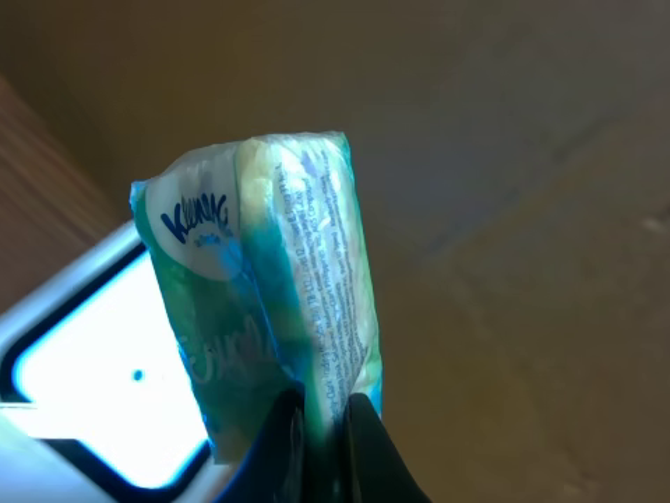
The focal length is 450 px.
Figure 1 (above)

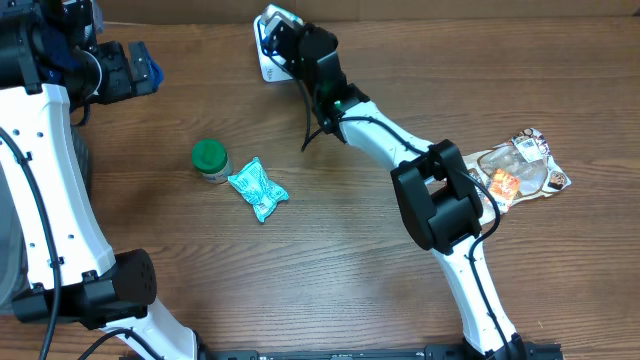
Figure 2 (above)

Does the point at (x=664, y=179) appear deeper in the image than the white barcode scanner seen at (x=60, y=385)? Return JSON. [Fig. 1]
{"estimate": true}
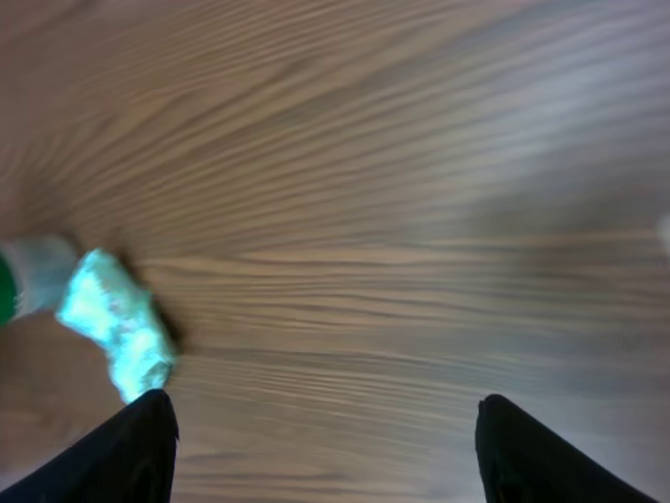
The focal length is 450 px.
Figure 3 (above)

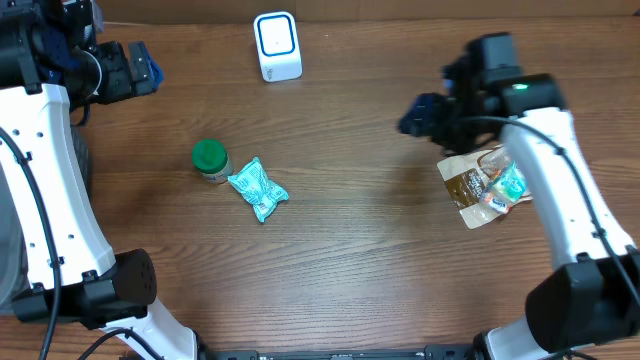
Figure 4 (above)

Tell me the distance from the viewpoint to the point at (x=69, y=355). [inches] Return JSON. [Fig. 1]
{"estimate_in": 5.6}
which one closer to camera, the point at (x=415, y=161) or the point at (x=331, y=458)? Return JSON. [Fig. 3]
{"estimate": "point at (x=415, y=161)"}
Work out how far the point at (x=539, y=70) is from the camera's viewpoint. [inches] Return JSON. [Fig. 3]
{"estimate_in": 8.8}
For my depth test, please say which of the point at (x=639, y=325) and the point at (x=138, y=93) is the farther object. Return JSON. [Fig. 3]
{"estimate": "point at (x=138, y=93)"}
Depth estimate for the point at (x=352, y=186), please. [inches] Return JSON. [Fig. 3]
{"estimate_in": 11.0}
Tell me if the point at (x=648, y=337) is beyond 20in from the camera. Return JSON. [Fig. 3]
{"estimate": false}
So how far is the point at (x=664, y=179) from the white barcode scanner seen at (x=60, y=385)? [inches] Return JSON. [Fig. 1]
{"estimate_in": 9.0}
